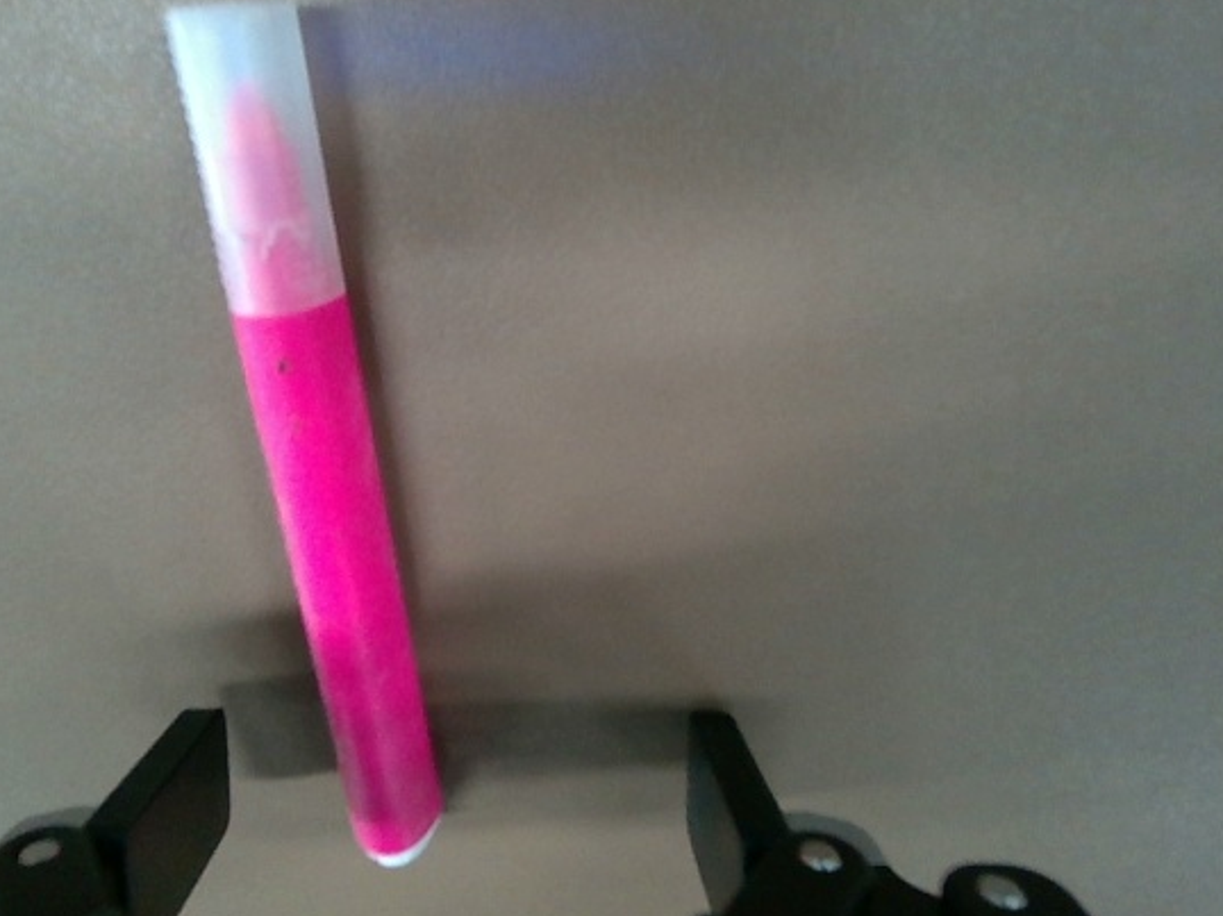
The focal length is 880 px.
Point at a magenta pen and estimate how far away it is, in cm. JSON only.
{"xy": [237, 51], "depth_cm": 10.5}
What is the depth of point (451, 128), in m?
0.11
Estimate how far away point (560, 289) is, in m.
0.12
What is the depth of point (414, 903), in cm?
16.6
